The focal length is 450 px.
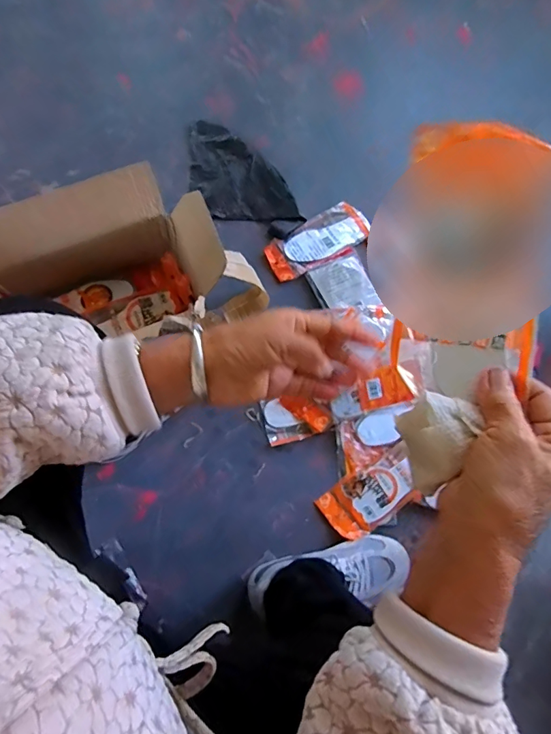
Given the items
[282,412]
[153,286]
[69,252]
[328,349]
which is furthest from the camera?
[282,412]

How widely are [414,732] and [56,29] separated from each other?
1.373m

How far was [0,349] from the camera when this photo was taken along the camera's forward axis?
0.264 metres

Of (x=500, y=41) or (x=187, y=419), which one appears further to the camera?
(x=500, y=41)

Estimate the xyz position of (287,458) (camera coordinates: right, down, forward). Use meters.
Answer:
(0.018, 0.154, 0.780)

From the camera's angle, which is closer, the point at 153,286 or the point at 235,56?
the point at 153,286

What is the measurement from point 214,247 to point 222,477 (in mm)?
386

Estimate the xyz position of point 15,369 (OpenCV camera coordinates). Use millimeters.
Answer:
(-156, 1, 260)

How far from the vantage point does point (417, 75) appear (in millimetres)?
989

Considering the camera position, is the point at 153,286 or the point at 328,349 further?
the point at 153,286

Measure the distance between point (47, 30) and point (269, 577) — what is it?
126.4cm

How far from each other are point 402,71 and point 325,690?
45.12 inches

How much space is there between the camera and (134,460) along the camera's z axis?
754mm

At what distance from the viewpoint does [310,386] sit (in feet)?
1.185

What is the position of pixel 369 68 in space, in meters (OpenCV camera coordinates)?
(0.214, -0.685, 0.999)

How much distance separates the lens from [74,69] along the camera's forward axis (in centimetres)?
96.4

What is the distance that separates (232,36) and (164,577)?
1151mm

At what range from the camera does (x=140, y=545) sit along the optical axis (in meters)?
0.727

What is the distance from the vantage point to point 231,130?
923mm

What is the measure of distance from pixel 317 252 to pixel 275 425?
13.40 inches

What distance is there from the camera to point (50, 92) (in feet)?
2.992

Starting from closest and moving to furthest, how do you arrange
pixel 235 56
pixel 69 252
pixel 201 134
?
pixel 69 252 < pixel 201 134 < pixel 235 56

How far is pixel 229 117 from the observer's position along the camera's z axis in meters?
0.947
